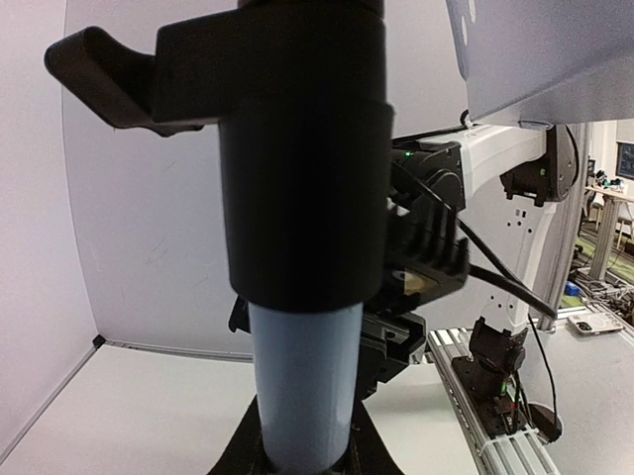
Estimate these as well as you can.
What's the depth to the black collar seen at column 298, row 159? Reply in plain English. -> Depth: 0.043 m.
What's the extra depth of the point at column 173, row 279 beyond the point at column 17, row 212? Reply in plain English. -> Just about 0.197 m.
How much is the distance from the point at column 173, row 279 to the black collar seen at column 298, row 159? Reply in plain English. -> Around 0.635 m.
Given 1.2 m, is the point at column 100, row 181 nearer the camera than that? -> yes
What's the depth to the point at column 171, row 260? Reply in plain English. -> Close to 0.602 m.
So how far away from us is the point at column 557, row 247 in this picture? Reply in plain English. -> Looks like 0.614 m.
Tell me how far into the scene the point at column 481, row 160 sits, measured from the camera. Reply in plain English. -> I'd say 0.283 m.
please estimate depth for the point at column 180, row 162
Reply in plain English. -> Estimated at 0.551 m.
